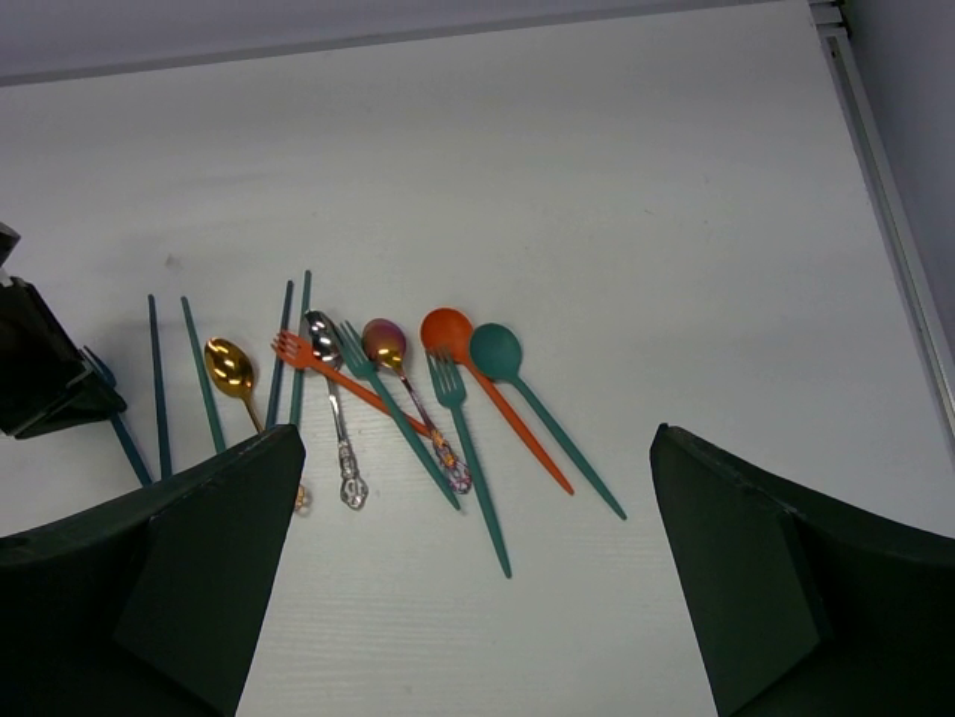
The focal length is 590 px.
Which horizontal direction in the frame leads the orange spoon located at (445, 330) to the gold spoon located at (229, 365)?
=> Left.
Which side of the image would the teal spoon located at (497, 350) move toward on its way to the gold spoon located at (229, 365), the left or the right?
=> Left.
